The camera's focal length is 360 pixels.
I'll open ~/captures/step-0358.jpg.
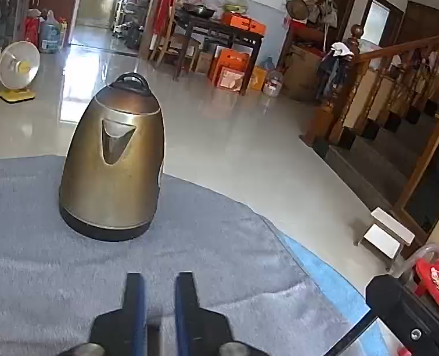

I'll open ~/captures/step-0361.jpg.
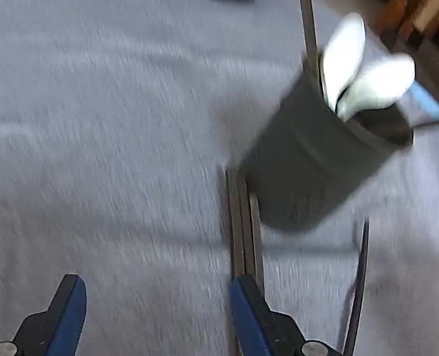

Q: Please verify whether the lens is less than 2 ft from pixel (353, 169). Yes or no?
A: yes
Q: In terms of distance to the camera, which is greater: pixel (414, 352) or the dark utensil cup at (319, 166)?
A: pixel (414, 352)
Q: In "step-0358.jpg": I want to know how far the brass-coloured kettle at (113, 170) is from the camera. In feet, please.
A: 1.5
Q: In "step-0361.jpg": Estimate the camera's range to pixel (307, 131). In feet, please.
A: 0.6
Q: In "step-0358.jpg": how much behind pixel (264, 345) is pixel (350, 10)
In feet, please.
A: 13.6
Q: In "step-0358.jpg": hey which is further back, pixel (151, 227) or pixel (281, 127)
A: pixel (281, 127)
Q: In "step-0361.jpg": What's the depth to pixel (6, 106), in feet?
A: 0.7
